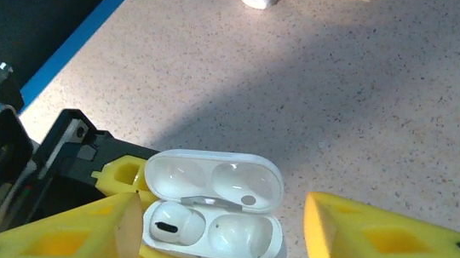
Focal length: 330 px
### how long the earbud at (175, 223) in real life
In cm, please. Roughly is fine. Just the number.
2

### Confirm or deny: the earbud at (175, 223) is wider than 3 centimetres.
No.

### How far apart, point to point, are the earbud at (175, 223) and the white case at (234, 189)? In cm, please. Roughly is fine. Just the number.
3

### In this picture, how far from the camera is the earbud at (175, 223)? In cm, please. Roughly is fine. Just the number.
13

